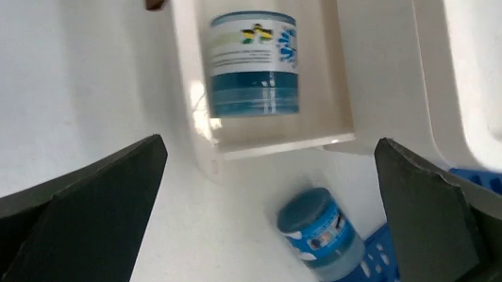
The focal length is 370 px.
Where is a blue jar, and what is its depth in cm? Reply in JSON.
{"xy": [252, 42], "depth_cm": 24.2}
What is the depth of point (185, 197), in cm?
36.7
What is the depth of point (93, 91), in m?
0.339
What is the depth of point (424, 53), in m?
0.203
